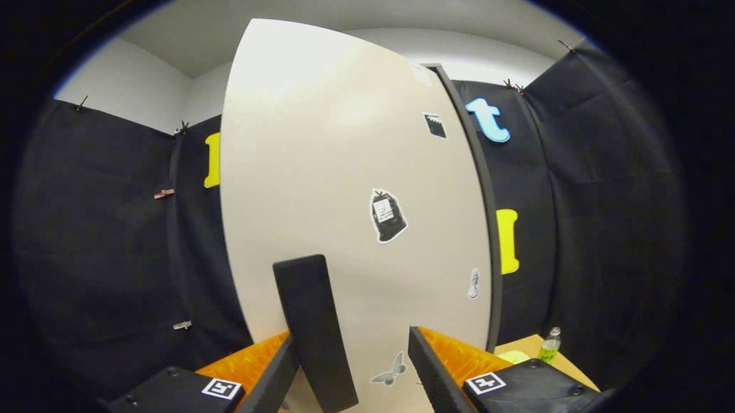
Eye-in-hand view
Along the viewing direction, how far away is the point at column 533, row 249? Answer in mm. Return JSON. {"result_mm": 799}
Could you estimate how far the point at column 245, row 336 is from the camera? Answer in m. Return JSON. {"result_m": 0.746}
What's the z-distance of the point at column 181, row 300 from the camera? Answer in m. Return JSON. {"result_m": 0.697}
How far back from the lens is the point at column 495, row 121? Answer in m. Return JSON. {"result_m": 0.864}
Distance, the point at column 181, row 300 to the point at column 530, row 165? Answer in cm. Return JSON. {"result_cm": 167.9}
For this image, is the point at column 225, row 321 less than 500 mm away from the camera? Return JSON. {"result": false}
